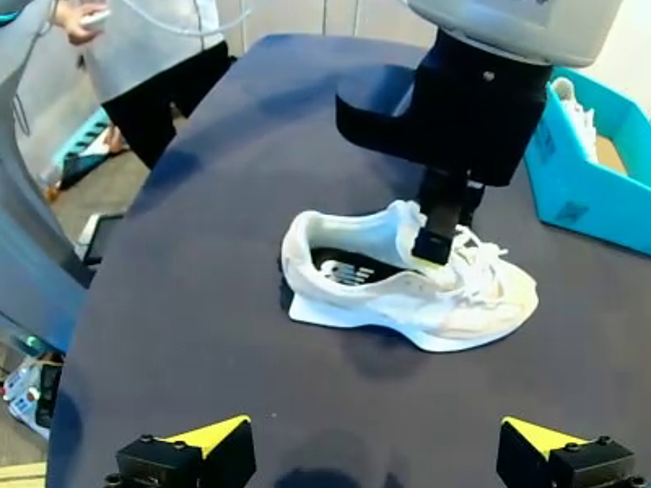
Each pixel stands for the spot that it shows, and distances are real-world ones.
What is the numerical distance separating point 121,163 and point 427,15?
6.929 ft

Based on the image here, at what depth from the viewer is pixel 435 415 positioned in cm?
31.1

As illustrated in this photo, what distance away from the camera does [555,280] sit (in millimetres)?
398

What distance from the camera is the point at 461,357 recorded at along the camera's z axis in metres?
0.35

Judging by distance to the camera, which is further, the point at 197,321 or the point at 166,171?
the point at 166,171

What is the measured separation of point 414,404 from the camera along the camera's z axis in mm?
320

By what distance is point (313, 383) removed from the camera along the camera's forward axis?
338mm

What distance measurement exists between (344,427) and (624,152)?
0.82 meters

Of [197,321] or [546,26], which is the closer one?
[546,26]

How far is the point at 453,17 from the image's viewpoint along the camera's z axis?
0.369 feet

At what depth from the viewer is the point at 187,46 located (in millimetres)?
779

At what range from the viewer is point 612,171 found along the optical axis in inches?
13.25

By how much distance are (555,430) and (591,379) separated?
0.09m

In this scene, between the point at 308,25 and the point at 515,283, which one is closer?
the point at 515,283

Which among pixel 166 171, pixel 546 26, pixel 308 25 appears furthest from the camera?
pixel 308 25

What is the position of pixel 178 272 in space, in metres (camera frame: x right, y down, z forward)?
(-0.195, 0.031, 0.422)

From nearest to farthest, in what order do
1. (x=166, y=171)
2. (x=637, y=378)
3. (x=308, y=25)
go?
(x=637, y=378)
(x=166, y=171)
(x=308, y=25)

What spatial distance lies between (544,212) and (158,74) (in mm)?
969

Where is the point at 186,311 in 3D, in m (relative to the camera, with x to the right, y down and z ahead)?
(-0.172, 0.076, 0.390)

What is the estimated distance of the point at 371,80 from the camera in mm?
197

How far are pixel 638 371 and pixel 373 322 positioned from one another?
40.4cm

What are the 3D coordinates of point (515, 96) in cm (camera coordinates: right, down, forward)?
(8.5, -7.4, 13.4)

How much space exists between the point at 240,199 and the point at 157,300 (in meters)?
0.18
